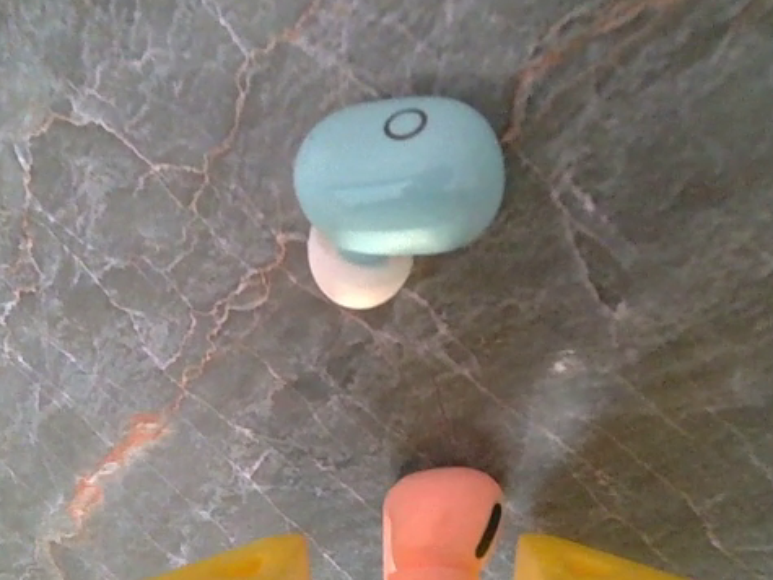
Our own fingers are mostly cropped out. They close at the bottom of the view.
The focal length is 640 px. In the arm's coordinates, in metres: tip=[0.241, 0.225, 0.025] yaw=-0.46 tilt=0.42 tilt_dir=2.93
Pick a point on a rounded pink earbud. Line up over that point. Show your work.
Rounded pink earbud: at (441, 515)
Where the gripper would land: (412, 563)
Offset right in the picture: about 0.004 m
Offset up in the picture: about 0.012 m
Picture right, in the arm's axes = (cos(yaw), sin(yaw)) = (cos(-0.46), sin(-0.46)) = (0.896, -0.444)
Picture up, in the arm's axes = (-sin(yaw), cos(yaw)) = (0.444, 0.896)
Move = offset right * picture right + offset up * picture up = 0.004 * (0.896, -0.444) + 0.012 * (0.444, 0.896) = (0.009, 0.009) m
Goal = tip + move = (0.241, 0.225) + (0.009, 0.009) = (0.250, 0.234) m
Distance to move = sqrt(0.009^2 + 0.009^2) = 0.013 m
Already lined up (within 0.02 m)? 0.013 < 0.02, so yes
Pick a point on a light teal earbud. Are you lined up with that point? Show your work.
Light teal earbud: at (397, 175)
Where the gripper would land: (412, 563)
Offset right in the picture: about -0.001 m
Offset up in the picture: about 0.060 m
Picture right, in the arm's axes = (cos(yaw), sin(yaw)) = (cos(-0.46), sin(-0.46)) = (0.896, -0.444)
Picture up, in the arm's axes = (-sin(yaw), cos(yaw)) = (0.444, 0.896)
Move = offset right * picture right + offset up * picture up = -0.001 * (0.896, -0.444) + 0.060 * (0.444, 0.896) = (0.026, 0.054) m
Goal = tip + move = (0.241, 0.225) + (0.026, 0.054) = (0.267, 0.279) m
Distance to move = sqrt(0.026^2 + 0.054^2) = 0.060 m
Lined up (within 0.02 m)? 0.060 >= 0.02, so no
